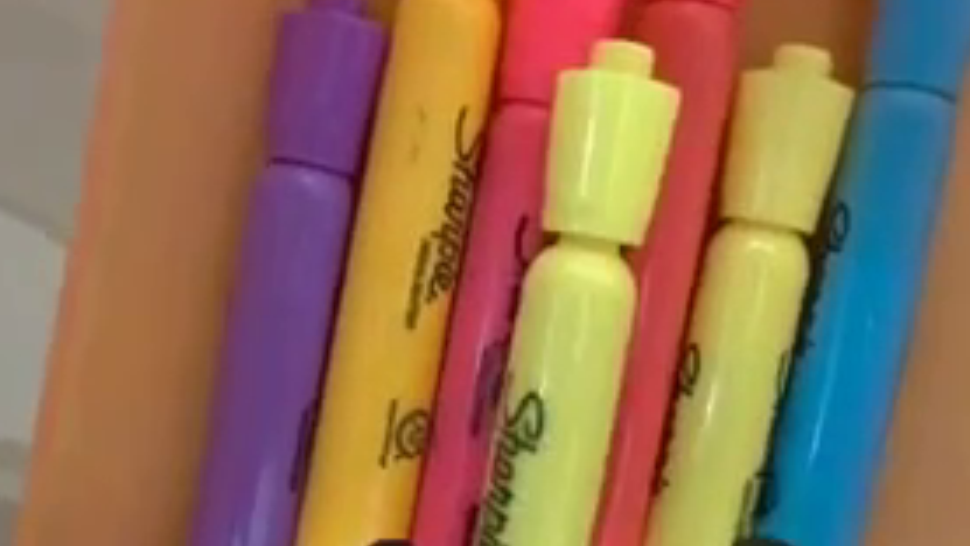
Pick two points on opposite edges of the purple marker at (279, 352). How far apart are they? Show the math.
Physical size ≈ 1.6 cm
Edge pixels: (226, 343), (322, 360)
Size in the image = sqrt((322 - 226)^2 + (360 - 343)^2) = 97 px
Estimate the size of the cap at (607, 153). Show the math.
Physical size ≈ 2.9 cm
Edge pixels: (594, 235), (626, 42)
Size in the image = sqrt((626 - 594)^2 + (235 - 42)^2) = 196 px
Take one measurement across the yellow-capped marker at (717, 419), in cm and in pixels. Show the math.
Physical size ≈ 1.6 cm
Edge pixels: (673, 410), (769, 431)
Size in the image = sqrt((769 - 673)^2 + (431 - 410)^2) = 98 px
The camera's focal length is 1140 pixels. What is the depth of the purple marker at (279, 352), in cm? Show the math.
Depth = focal length * physical size / size in the image = 1140 * 1.6 / 97 = 18.8 cm
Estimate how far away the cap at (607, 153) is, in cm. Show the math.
Depth = focal length * physical size / size in the image = 1140 * 2.9 / 196 = 16.9 cm
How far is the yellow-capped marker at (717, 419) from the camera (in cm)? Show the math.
Depth = focal length * physical size / size in the image = 1140 * 1.6 / 98 = 18.6 cm
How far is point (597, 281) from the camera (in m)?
0.170
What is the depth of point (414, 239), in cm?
17.5
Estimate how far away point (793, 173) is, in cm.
17.9
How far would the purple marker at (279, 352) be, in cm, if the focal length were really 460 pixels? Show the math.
Depth = focal length * physical size / size in the image = 460 * 1.6 / 97 = 7.6 cm
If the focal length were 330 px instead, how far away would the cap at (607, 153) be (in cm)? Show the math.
Depth = focal length * physical size / size in the image = 330 * 2.9 / 196 = 4.9 cm
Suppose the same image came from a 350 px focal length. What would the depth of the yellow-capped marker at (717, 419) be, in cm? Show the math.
Depth = focal length * physical size / size in the image = 350 * 1.6 / 98 = 5.7 cm
